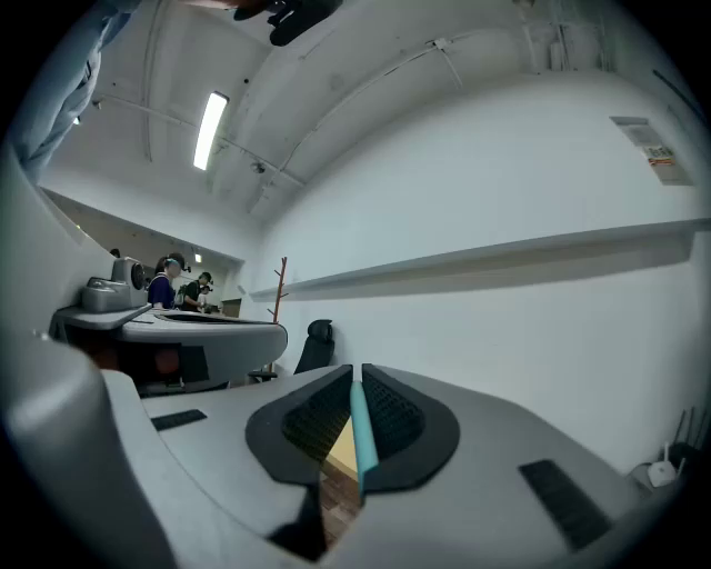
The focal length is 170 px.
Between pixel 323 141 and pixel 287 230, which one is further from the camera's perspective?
pixel 287 230

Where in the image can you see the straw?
(358,428)

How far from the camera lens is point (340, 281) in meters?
1.482

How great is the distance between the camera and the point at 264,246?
2870 mm

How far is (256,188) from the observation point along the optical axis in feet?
8.740

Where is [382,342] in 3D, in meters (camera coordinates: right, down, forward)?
(0.170, 0.403, 1.062)

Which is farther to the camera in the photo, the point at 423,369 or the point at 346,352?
the point at 346,352

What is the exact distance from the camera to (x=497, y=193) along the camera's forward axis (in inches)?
25.95

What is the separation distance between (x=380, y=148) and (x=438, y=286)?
1459 millimetres

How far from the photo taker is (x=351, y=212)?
1.384m

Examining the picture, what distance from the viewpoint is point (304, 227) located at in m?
1.909

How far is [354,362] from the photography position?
1.154m

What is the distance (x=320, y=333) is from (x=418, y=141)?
177.1 centimetres

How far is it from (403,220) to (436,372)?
918 mm

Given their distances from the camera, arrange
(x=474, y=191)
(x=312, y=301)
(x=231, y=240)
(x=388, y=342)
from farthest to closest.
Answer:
1. (x=231, y=240)
2. (x=312, y=301)
3. (x=388, y=342)
4. (x=474, y=191)

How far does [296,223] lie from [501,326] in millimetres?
2349

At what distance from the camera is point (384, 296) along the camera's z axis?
3.784 feet

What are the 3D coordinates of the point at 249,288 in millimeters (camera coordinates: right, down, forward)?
(-2107, 128, 2960)
